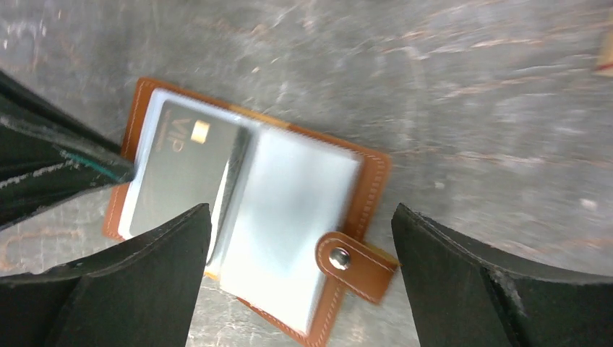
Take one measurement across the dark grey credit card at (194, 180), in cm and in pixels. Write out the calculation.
True size ~ 5.3 cm
Edges: (146, 166), (231, 191)
Size in pixels = sqrt((231 - 146)**2 + (191 - 166)**2) = 89 px
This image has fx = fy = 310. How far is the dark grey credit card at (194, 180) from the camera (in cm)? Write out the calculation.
Depth = focal length * true size / size in pixels = 310 * 5.3 / 89 = 18.5 cm
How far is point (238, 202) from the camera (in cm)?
18.7
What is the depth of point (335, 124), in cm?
17.6
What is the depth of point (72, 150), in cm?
15.1
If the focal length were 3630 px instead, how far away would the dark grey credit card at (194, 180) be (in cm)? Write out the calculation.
Depth = focal length * true size / size in pixels = 3630 * 5.3 / 89 = 216.2 cm
